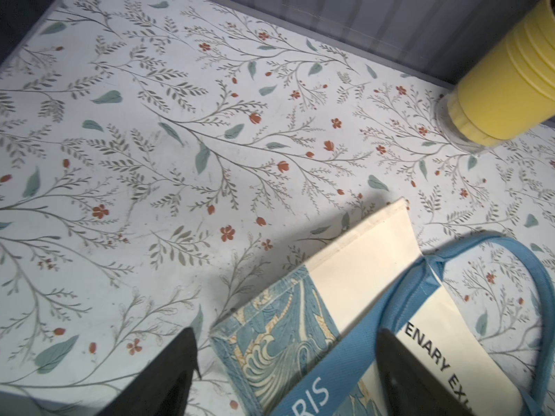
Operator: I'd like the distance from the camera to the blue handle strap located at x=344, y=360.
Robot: Roughly 0.213 metres
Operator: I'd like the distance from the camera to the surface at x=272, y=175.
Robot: Roughly 0.289 metres
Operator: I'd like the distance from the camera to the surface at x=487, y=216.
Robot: Roughly 0.330 metres
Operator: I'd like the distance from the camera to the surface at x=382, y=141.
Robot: Roughly 0.339 metres
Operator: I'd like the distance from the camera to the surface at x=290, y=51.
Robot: Roughly 0.361 metres
